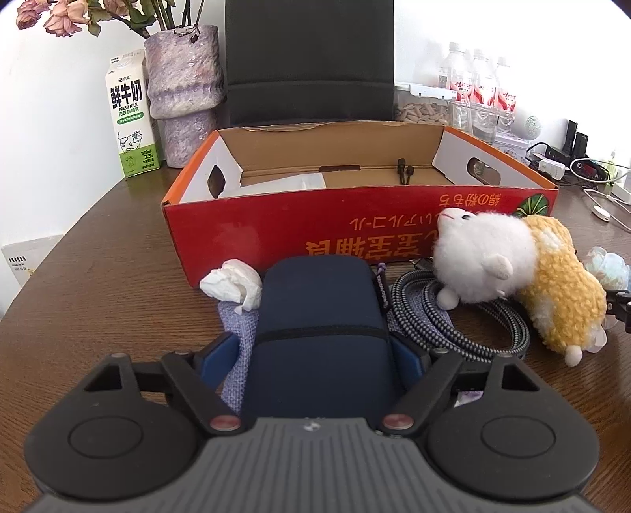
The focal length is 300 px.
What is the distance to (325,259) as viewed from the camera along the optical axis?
0.605 feet

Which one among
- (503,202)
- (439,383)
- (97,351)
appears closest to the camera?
(439,383)

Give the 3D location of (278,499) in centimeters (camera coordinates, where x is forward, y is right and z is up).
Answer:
(3.7, -0.6, -3.9)

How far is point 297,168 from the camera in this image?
1.270 feet

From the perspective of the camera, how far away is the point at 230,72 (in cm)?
35.9

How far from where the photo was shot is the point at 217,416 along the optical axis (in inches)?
2.42

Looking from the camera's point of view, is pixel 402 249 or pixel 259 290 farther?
pixel 402 249

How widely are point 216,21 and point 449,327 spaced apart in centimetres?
58.0

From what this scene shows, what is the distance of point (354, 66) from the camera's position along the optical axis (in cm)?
36.4

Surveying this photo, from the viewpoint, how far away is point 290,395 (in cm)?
10.9

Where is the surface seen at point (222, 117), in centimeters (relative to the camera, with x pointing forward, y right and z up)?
(44.4, -15.4, 25.2)

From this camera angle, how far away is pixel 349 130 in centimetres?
36.4

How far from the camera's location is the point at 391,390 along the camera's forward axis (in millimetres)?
110

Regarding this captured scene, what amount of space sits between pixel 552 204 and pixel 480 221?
0.139 meters

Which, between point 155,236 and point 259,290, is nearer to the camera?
point 259,290

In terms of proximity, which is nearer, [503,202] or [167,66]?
[503,202]

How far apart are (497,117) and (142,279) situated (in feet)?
1.767

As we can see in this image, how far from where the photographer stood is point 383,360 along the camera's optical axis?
0.402ft

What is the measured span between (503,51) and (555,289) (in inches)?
24.07

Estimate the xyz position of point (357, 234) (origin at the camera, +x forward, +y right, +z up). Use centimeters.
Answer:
(19.4, 3.0, 2.0)

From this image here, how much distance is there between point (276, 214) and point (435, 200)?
10.6 cm

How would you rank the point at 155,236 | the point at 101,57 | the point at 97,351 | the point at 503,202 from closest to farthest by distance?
the point at 97,351, the point at 503,202, the point at 155,236, the point at 101,57

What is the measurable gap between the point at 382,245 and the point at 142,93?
1.536 feet
